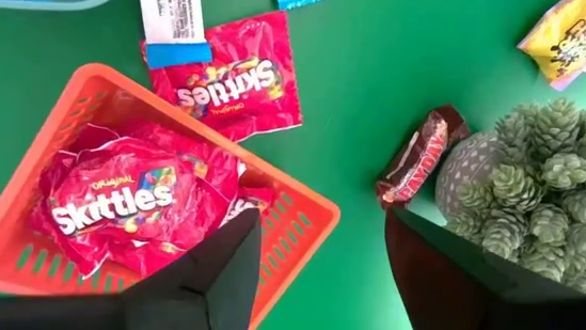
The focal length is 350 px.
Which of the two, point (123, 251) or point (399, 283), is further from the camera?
point (123, 251)

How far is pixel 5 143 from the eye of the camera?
18.0cm

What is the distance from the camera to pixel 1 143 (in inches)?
7.07

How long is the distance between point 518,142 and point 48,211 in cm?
27.4

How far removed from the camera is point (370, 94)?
0.824 feet

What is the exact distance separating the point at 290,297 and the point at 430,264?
0.238 m

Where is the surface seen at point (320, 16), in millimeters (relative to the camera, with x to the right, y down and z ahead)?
(17, -92, 218)

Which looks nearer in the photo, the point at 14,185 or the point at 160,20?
the point at 14,185

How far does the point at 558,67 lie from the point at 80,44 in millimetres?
346

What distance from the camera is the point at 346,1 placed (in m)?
0.220

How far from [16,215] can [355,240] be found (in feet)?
0.770

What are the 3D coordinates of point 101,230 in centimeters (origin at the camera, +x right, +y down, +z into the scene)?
(-9.4, 3.2, 16.8)

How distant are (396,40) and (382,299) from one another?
0.794 ft

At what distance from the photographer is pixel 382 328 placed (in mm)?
361

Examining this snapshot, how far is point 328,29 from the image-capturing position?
222 millimetres

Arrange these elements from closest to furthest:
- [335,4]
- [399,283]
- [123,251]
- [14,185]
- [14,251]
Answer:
1. [399,283]
2. [14,185]
3. [14,251]
4. [123,251]
5. [335,4]

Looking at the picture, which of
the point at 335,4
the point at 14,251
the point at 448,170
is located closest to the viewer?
the point at 14,251

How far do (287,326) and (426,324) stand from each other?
0.253 metres

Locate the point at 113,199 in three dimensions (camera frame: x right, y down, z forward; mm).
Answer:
(-86, 16, 164)

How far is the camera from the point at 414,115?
10.73 inches

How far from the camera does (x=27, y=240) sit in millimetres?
173

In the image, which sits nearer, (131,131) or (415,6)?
(131,131)

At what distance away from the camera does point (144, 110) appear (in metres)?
0.185
